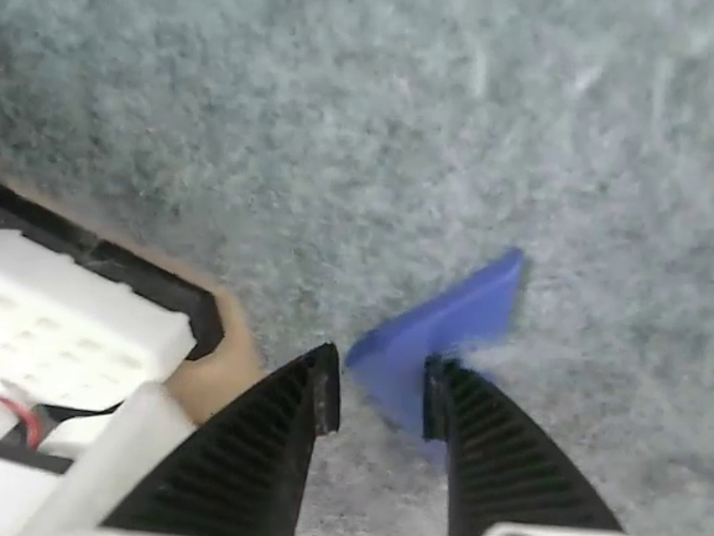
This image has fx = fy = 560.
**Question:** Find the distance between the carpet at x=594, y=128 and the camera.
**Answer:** 3.7 inches

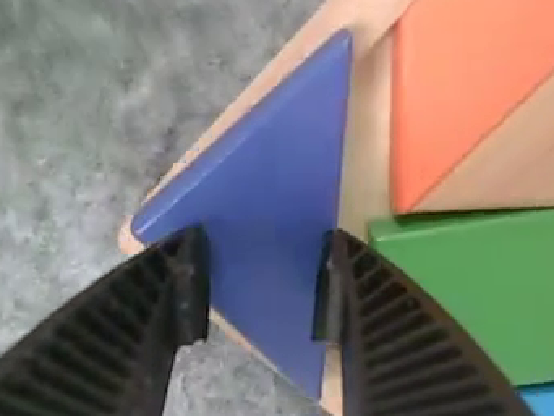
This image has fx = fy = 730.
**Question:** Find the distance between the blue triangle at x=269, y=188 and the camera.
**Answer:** 4.8 inches

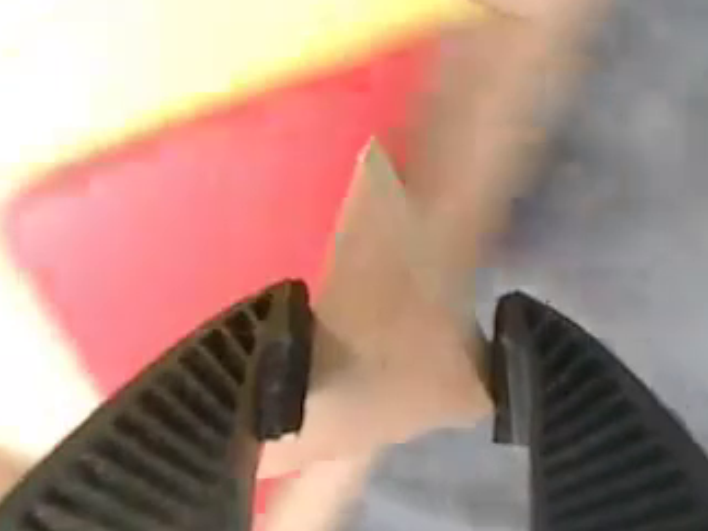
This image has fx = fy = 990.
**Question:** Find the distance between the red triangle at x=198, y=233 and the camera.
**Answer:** 5.4 inches

